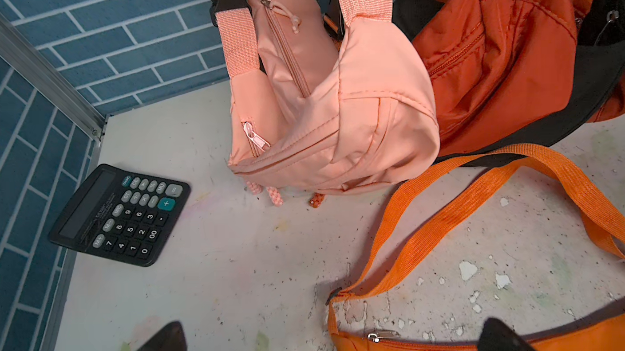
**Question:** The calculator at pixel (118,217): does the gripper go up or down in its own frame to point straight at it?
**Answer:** Down

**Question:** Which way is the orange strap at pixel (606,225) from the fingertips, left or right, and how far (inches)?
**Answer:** 11.2in right

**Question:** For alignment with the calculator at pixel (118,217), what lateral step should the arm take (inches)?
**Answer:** 11.7in left

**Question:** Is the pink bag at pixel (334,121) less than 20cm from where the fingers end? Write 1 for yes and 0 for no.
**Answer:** 1

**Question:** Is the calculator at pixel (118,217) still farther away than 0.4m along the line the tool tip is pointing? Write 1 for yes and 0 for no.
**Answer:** 0

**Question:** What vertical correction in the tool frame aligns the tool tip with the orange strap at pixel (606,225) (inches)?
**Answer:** 4.4in down

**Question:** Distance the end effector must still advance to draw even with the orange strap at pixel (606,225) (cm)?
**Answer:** About 18.1cm

